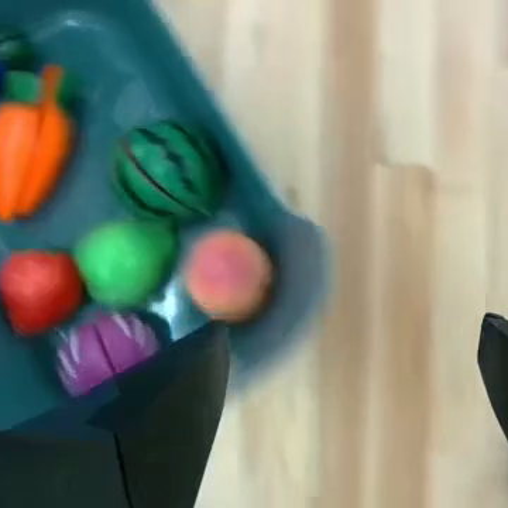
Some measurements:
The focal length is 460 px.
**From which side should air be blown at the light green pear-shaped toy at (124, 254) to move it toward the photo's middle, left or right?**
Left

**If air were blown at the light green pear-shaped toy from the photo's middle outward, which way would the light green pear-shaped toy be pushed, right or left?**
Left

